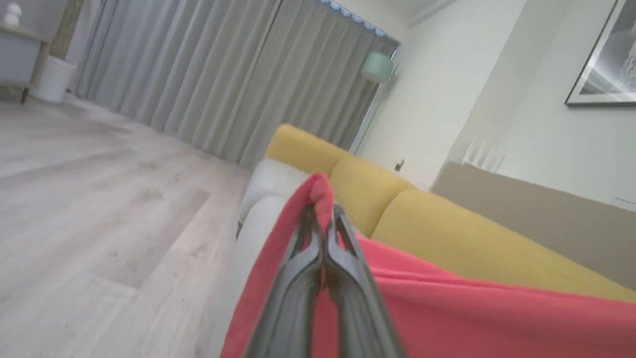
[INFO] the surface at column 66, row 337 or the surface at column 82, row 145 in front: surface at column 66, row 337
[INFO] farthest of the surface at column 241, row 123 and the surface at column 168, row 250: surface at column 241, row 123
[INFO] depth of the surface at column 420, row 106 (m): 2.35
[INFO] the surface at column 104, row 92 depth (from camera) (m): 3.08
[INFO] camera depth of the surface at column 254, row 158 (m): 3.45
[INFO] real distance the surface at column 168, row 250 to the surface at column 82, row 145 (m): 1.21
